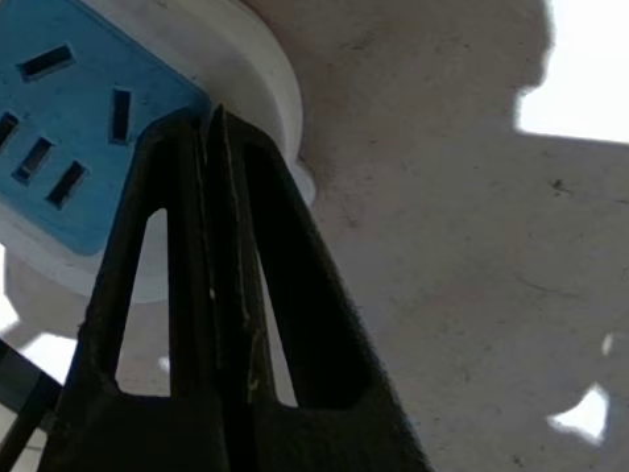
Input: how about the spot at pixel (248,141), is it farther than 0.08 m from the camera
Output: yep
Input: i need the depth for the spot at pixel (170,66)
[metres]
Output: 0.144 m
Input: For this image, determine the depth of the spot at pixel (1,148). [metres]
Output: 0.151 m
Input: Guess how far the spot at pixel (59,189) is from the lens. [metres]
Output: 0.154 m
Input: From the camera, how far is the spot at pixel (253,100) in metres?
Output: 0.147 m
